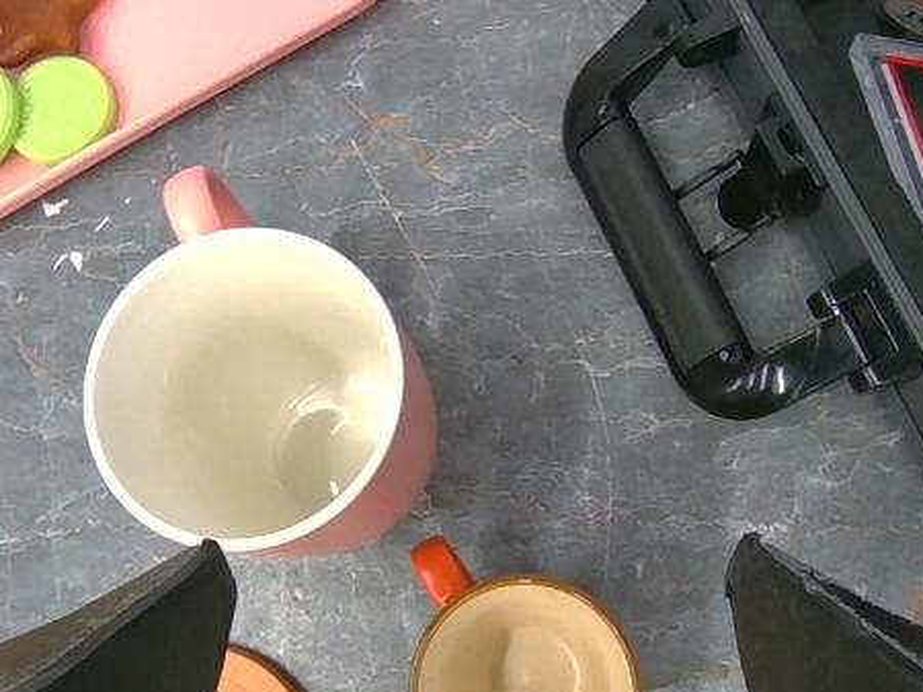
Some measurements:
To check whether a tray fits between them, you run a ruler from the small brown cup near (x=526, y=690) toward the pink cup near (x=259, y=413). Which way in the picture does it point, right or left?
left
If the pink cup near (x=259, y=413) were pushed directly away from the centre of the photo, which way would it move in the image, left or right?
left
